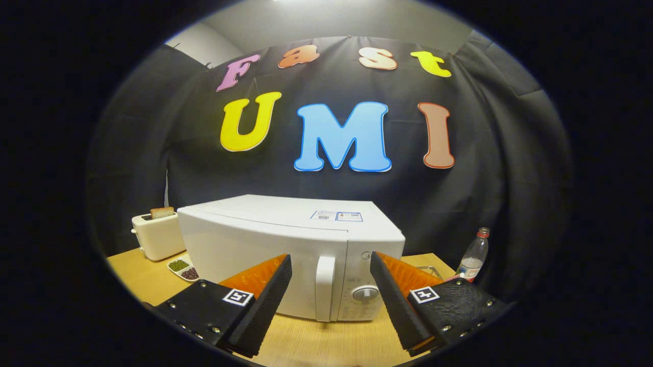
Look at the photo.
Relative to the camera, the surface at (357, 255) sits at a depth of 176 mm.
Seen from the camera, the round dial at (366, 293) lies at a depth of 180 mm.
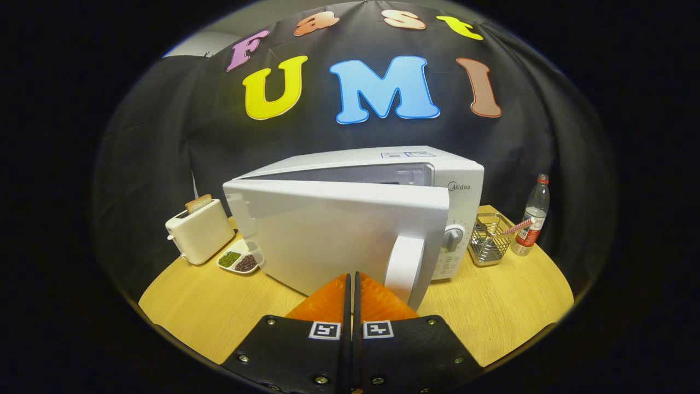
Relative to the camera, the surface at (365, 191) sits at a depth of 138 mm.
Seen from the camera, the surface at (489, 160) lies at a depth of 475 mm.
